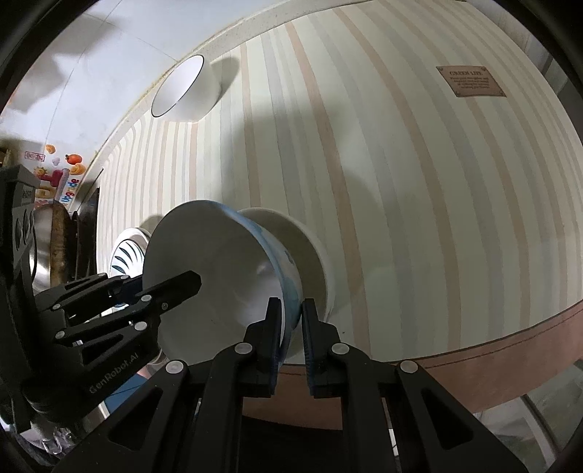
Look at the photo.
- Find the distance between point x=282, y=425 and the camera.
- 20.0 cm
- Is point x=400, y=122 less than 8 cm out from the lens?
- no
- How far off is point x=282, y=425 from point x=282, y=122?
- 33.9 cm
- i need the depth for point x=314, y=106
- 19.8 cm
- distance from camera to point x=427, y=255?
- 15.4 cm
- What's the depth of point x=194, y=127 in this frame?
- 27.2 cm
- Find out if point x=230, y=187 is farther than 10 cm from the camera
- yes
